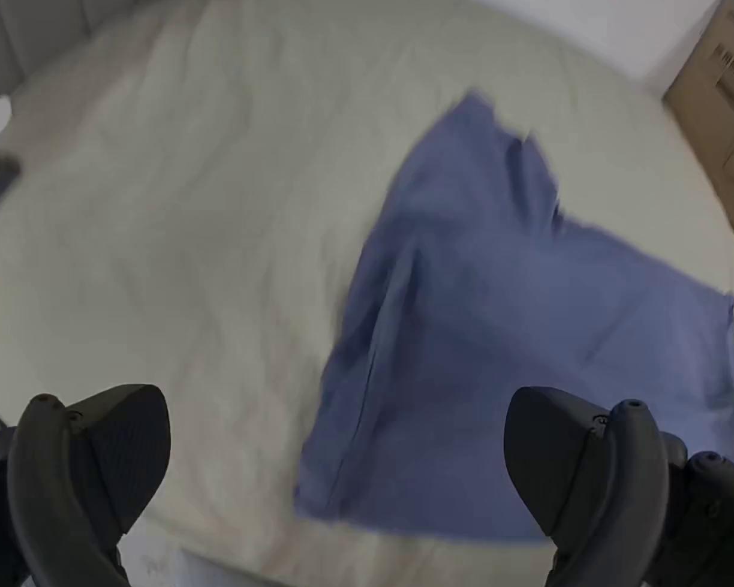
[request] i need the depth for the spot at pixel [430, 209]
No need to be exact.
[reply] 303 millimetres.
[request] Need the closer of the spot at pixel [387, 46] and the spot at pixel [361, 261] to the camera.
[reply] The spot at pixel [361, 261].
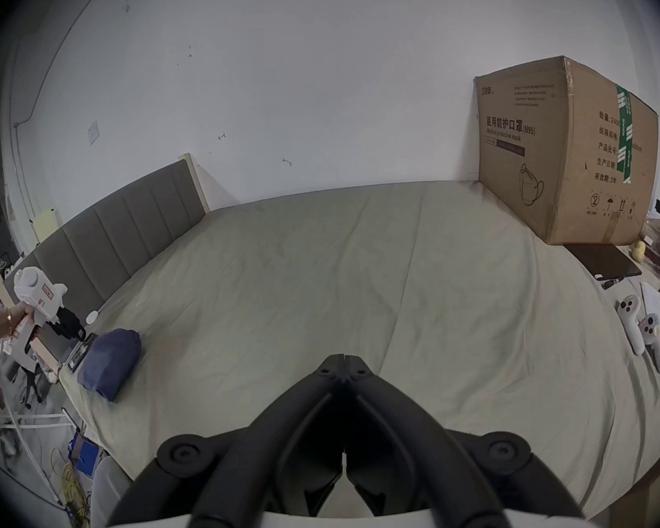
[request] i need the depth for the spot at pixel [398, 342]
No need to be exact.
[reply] 321 millimetres.
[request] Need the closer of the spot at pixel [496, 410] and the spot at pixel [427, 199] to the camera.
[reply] The spot at pixel [496, 410].
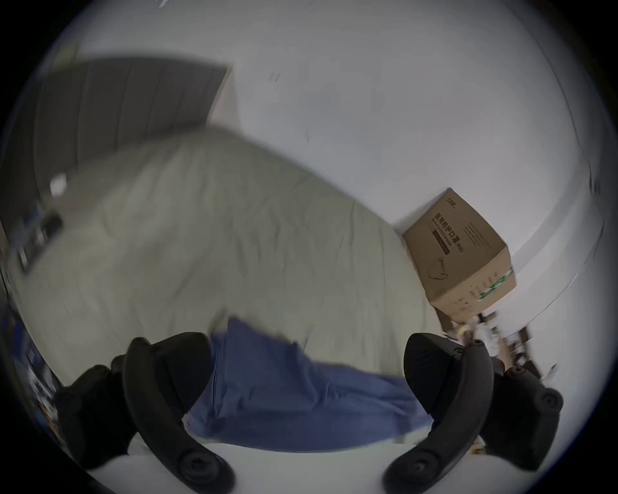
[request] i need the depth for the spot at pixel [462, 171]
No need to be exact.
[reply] 832 millimetres.
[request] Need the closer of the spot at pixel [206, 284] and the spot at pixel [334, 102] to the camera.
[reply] The spot at pixel [206, 284].
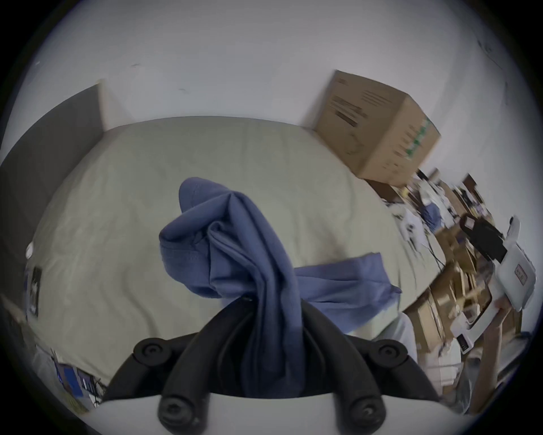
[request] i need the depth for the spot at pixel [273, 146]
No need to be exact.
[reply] 674 millimetres.
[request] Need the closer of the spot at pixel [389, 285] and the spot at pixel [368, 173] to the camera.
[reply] The spot at pixel [389, 285].
